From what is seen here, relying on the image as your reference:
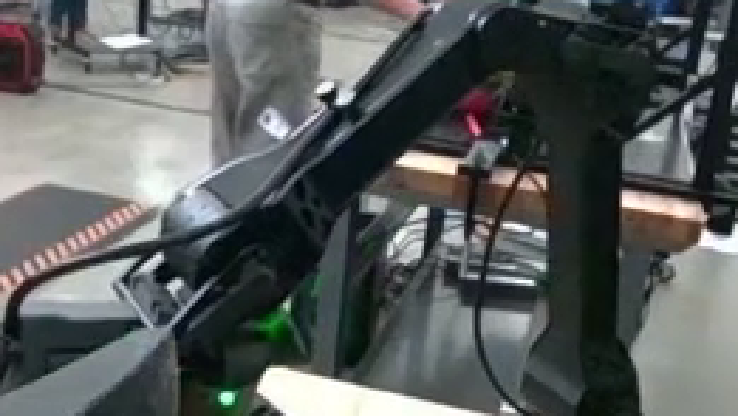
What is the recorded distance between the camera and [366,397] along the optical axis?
86.7 centimetres

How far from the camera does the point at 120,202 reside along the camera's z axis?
3831 millimetres

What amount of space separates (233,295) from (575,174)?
8.79 inches

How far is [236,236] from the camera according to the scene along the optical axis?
497mm

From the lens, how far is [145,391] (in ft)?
0.312

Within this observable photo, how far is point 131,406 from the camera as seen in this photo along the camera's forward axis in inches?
3.58

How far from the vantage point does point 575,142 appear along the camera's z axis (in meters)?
0.542

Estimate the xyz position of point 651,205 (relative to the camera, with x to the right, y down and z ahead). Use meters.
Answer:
(0.492, -0.005, 1.570)

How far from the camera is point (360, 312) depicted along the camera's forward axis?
2389 mm

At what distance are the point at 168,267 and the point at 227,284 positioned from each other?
4.2 cm

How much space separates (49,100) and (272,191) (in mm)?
5061

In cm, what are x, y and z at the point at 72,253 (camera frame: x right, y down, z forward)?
(-104.9, 16.1, 328.8)

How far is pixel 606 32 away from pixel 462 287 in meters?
2.375

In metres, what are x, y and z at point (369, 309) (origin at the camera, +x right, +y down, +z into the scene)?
(0.002, 0.277, 2.491)

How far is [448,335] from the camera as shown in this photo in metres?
2.675

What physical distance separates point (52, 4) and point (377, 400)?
524.9 centimetres

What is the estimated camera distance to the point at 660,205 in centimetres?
157.4
